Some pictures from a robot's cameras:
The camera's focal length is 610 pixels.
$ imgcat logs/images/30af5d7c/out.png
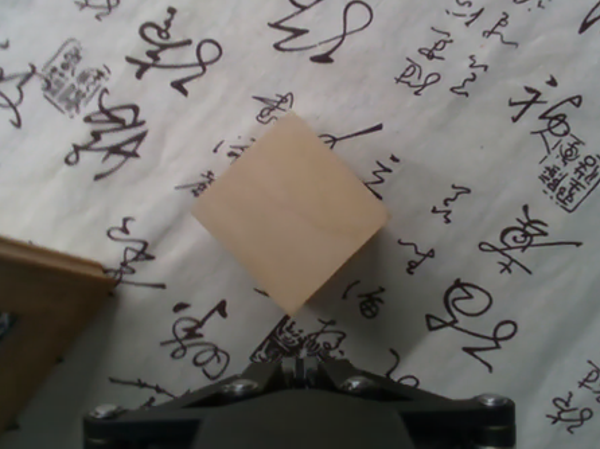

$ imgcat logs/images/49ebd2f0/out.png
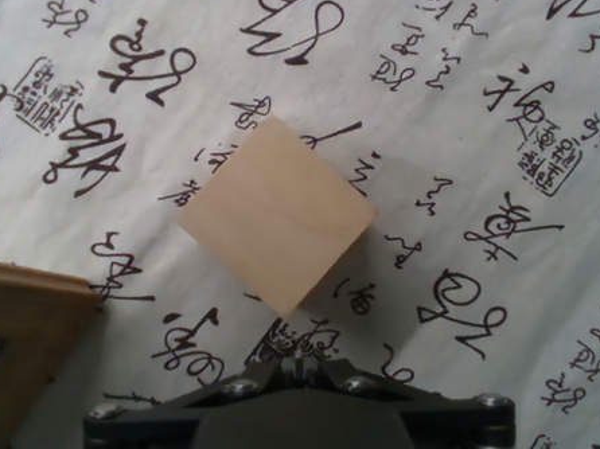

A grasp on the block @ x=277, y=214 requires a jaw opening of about 61 mm.
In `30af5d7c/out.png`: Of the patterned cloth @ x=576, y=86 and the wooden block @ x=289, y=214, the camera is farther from the patterned cloth.
